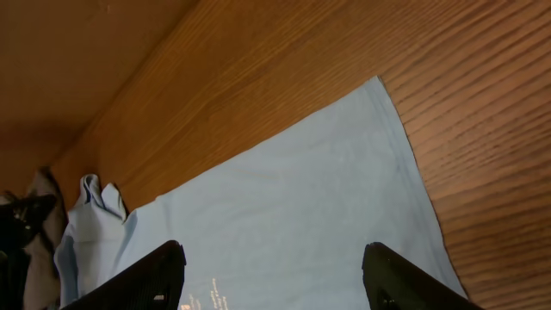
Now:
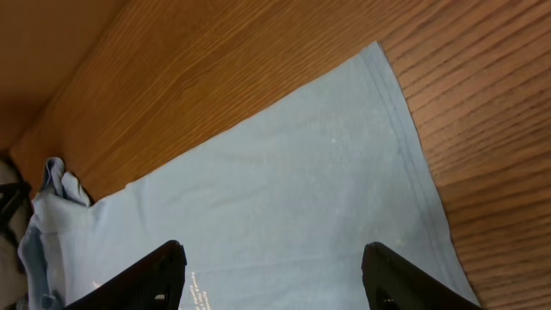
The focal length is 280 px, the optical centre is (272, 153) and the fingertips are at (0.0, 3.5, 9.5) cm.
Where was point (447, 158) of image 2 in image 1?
[439, 175]
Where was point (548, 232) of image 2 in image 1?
[529, 240]
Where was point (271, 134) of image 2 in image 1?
[286, 154]
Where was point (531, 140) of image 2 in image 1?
[510, 160]
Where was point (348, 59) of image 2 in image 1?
[353, 90]
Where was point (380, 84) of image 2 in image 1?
[380, 111]
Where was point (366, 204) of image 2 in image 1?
[369, 216]
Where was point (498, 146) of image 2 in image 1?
[483, 165]
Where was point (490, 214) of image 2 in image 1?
[478, 224]
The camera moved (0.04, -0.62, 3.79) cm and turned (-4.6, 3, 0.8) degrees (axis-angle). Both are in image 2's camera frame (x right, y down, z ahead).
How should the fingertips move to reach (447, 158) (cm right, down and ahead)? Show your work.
In image 1: (439, 175)
Lens distortion: small
Corrected for the turn = (439, 175) rotated by (4.6, -3, -0.8) degrees = (419, 150)
Disparity in x = 419 − 447 = -28 px
Pixels from centre = 419 − 272 = 147 px
Depth = (focal length × move right − pixels from centre × move ahead) ÷ disparity = (280 × 0.04 − 147 × 3.79) ÷ (-28) = (11.2 − 557.13) ÷ (-28) = -545.93 ÷ (-28) = 19.5 cm
Right of the camera = (x − centre x) × depth ÷ focal length = (447 − 272) × 19.5 ÷ 280 = 12.2 cm
Down from the camera = (y − centre y) × depth ÷ focal length = (158 − 153) × 19.5 ÷ 280 = 0.3 cm
Offset = (right, down, depth) − fingertips = (12.2, 0.3, 19.5) − (0.0, 3.5, 9.5) = (12.2, -3.2, 10.0) cm
Between the fingers? no
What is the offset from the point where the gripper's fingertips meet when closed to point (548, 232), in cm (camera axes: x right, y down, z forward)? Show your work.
In image 1: (529, 240)
Lens distortion: small
Corrected for the turn = (529, 240) rotated by (4.6, -3, -0.8) degrees = (499, 209)
Disparity in x = 499 − 548 = -49 px
Pixels from centre = 499 − 272 = 227 px
Depth = (focal length × move right − pixels from centre × move ahead) ÷ disparity = (280 × 0.04 − 227 × 3.79) ÷ (-49) = (11.2 − 860.33) ÷ (-49) = -849.13 ÷ (-49) = 17.3 cm
Right of the camera = (x − centre x) × depth ÷ focal length = (548 − 272) × 17.3 ÷ 280 = 17.1 cm
Down from the camera = (y − centre y) × depth ÷ focal length = (232 − 153) × 17.3 ÷ 280 = 4.9 cm
Offset = (right, down, depth) − fingertips = (17.1, 4.9, 17.3) − (0.0, 3.5, 9.5) = (17.1, 1.4, 7.8) cm
Between the fingers? no
